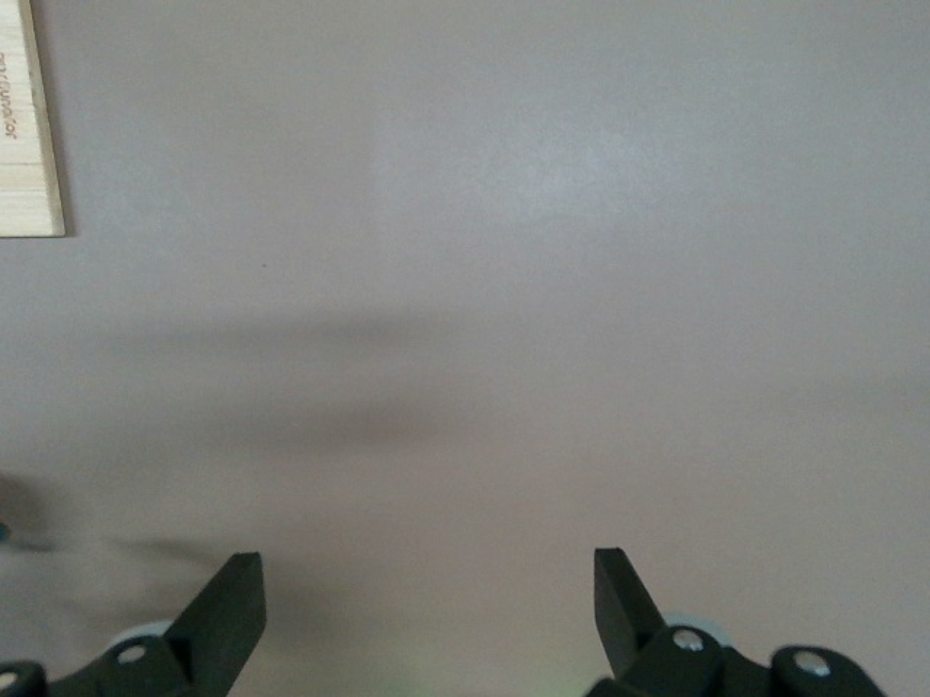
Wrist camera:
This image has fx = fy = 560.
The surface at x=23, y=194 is 1.6cm above the work surface.
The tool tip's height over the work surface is 39.8cm.
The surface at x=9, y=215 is 1.5cm above the work surface.
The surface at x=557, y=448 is 0.0cm above the work surface.
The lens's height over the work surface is 54.7cm.
